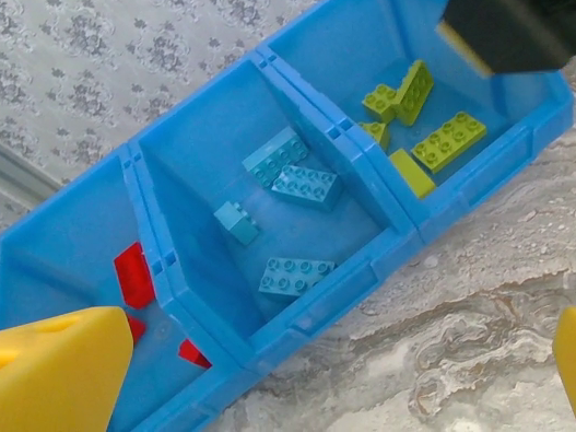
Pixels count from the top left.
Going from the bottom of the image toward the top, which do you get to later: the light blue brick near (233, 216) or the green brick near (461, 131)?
the green brick

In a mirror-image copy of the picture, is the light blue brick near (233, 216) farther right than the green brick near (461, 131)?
yes

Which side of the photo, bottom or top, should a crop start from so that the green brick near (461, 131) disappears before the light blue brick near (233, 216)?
top

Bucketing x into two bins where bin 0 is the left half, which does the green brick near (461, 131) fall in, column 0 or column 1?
column 1

